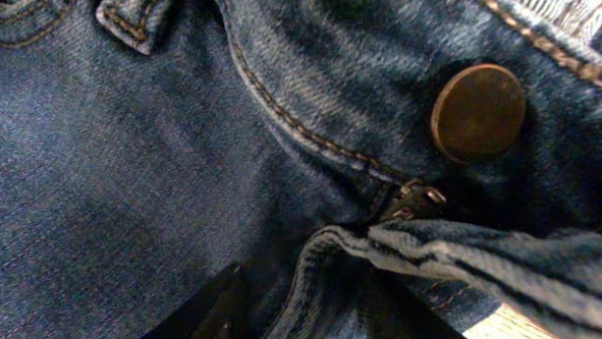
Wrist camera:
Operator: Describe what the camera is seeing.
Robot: This is a close-up of a dark blue denim garment with visible seams and stitching. A round metal button and a zip are on the right side, with a folded edge of the fabric below them. A small patch of a pale surface shows at the bottom right.
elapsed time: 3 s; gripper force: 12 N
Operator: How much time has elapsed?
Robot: The elapsed time is 3 seconds.
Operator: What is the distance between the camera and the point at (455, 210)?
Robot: about 3.5 in
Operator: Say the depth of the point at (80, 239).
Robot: about 4.1 in
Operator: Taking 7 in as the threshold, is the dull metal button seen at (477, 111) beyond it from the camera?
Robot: no
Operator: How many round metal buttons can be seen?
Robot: Just one.
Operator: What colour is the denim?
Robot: The denim is dark blue.
